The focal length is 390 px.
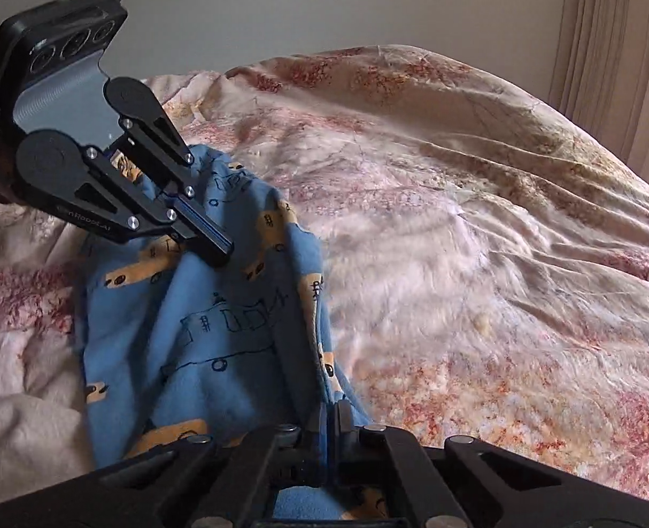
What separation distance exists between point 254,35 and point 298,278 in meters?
1.790

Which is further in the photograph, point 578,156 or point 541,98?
point 541,98

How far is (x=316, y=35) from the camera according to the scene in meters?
1.658

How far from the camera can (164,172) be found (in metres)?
0.242

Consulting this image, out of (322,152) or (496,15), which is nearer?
(322,152)

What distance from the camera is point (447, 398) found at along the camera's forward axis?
0.616 ft

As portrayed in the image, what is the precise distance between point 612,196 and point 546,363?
276mm

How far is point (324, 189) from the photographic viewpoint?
357mm

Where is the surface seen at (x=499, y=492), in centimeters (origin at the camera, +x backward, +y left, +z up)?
(-5.7, -3.1, -3.9)

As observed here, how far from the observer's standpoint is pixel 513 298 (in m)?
0.263

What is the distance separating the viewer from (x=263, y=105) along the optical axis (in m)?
0.624

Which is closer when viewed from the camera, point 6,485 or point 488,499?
point 488,499

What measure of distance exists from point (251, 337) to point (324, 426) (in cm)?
10.6

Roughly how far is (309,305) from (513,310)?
5.59 inches

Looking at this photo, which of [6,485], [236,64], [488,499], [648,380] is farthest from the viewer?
[236,64]

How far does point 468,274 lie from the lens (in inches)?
11.03

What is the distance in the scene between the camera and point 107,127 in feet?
0.709

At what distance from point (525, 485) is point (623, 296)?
0.860ft

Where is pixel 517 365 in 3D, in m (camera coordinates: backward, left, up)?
(-0.204, -0.110, -0.055)

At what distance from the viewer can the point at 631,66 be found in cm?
122.3

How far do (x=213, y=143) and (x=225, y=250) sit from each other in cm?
31.0

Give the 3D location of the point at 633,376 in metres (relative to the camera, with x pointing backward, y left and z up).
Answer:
(-0.188, -0.193, -0.063)

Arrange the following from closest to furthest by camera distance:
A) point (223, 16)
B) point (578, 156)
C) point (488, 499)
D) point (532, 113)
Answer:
point (488, 499) < point (578, 156) < point (532, 113) < point (223, 16)
